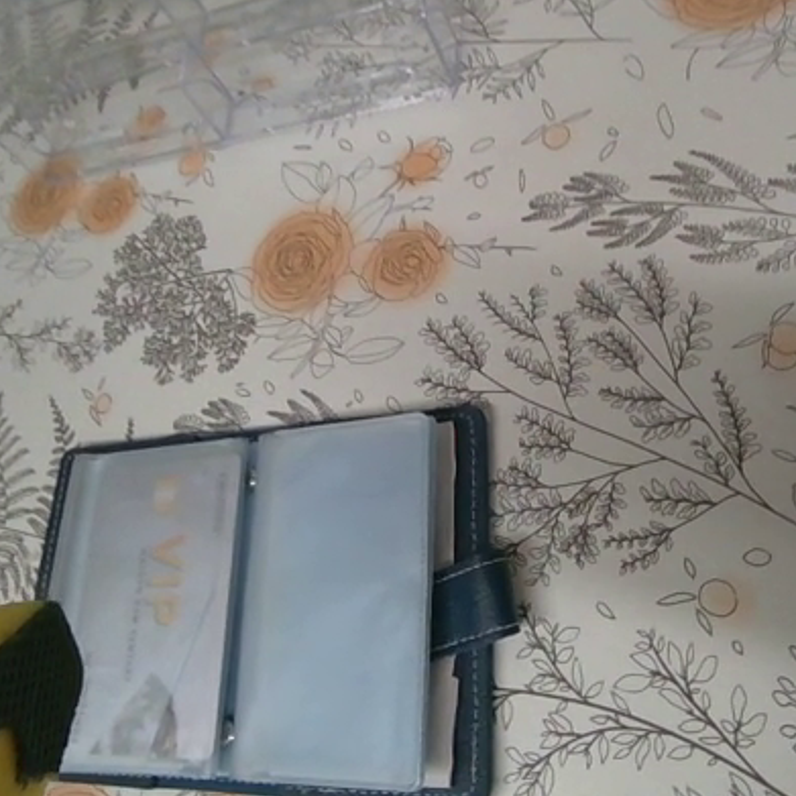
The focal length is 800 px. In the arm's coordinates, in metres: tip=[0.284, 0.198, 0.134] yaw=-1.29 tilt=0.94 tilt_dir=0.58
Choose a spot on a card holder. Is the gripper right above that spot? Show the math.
Card holder: at (353, 683)
Spot straight below the gripper: (640, 667)
Offset right in the image ~ -0.071 m
Offset up in the image ~ -0.002 m
Image right, in the arm's axes = (cos(yaw), sin(yaw)) = (cos(-1.29), sin(-1.29)) = (0.277, -0.961)
Image up, in the arm's axes = (-sin(yaw), cos(yaw)) = (0.961, 0.277)
Move = offset right * image right + offset up * image up = -0.071 * (0.277, -0.961) + (-0.002) * (0.961, 0.277) = (-0.022, 0.068) m
Target = tip + move = (0.284, 0.198) + (-0.022, 0.068) = (0.262, 0.266) m
Distance to move = sqrt((-0.022)**2 + 0.068**2) = 0.071 m
Lined up (within 0.02 m)? 0.071 >= 0.02, so no
